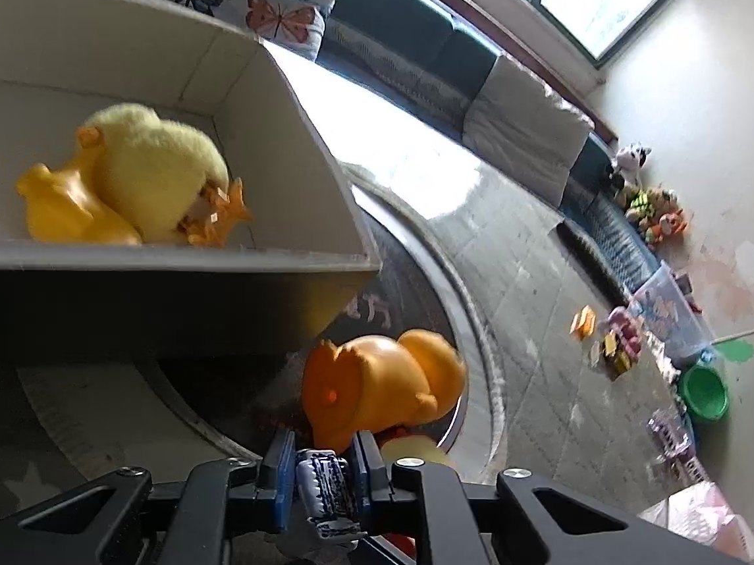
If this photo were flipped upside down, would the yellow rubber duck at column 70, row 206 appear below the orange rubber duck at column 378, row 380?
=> Yes.
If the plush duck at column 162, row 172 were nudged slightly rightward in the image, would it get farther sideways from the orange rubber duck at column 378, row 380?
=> No.
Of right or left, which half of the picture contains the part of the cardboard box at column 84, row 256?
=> Left.
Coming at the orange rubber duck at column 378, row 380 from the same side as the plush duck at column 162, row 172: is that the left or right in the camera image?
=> Left.
